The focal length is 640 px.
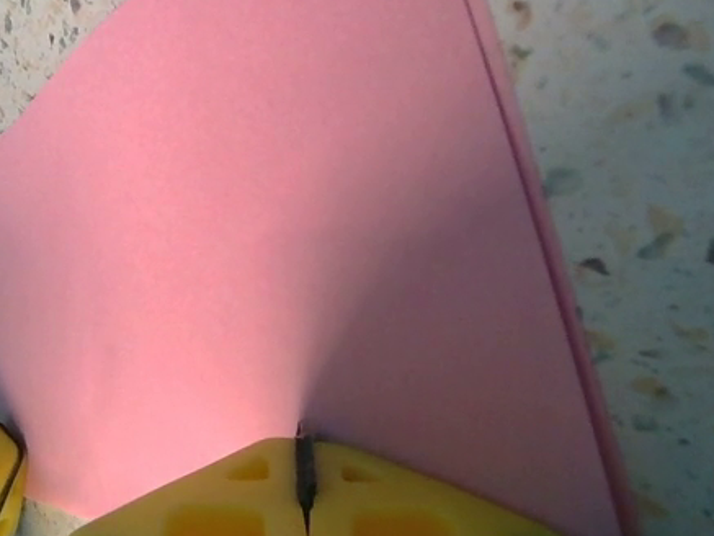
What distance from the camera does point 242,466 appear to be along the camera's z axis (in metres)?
0.08

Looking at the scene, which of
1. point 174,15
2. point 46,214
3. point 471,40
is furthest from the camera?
point 46,214

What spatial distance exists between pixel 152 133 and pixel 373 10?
4.7 cm

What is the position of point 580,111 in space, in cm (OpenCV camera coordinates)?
(1.9, -1.4, 5.7)

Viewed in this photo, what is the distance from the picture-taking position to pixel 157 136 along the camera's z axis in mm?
97

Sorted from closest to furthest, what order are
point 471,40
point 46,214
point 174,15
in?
point 471,40 < point 174,15 < point 46,214

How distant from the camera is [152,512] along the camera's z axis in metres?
0.07

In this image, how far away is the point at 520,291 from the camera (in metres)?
0.07

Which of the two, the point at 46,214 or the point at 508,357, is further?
the point at 46,214

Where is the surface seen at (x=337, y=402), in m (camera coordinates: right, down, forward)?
(-0.003, 0.018, 0.088)

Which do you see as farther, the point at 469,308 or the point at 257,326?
the point at 257,326

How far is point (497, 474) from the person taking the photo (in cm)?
7.4

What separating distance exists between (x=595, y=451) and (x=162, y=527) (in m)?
0.04

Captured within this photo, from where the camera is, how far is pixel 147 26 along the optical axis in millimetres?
92

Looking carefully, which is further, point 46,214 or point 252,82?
point 46,214

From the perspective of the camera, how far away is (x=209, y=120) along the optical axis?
0.09 m

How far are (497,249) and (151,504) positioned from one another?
0.05 metres

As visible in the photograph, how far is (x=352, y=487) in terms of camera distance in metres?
0.08

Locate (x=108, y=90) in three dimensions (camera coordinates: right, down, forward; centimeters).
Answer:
(-4.2, -3.0, 10.3)

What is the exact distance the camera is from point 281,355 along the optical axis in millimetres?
93

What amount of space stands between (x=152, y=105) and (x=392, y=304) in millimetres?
50

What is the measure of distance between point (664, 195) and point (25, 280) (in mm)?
142
